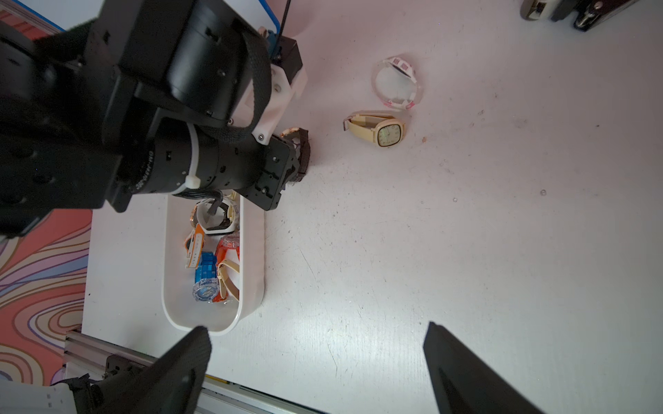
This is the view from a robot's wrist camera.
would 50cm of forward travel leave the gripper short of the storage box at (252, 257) no
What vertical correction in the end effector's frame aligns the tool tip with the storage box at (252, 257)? Move 12.5cm down.
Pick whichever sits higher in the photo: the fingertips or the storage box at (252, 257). In the photo, the storage box at (252, 257) appears higher than the fingertips.
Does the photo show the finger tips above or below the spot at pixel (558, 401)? In the photo, the finger tips are above the spot at pixel (558, 401).
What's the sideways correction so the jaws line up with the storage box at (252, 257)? Roughly 10.3cm to the left.
